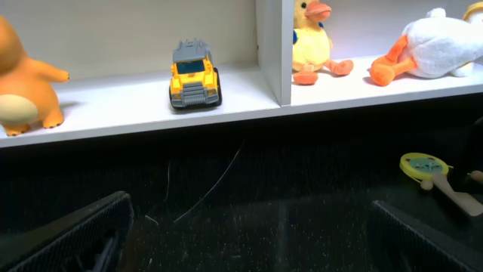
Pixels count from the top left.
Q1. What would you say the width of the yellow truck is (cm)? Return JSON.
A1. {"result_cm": 5.5}

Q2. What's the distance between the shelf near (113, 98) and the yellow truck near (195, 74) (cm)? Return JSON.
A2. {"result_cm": 15.7}

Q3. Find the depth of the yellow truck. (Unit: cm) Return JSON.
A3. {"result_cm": 28.6}

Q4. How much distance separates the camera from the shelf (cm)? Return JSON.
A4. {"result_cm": 36.5}

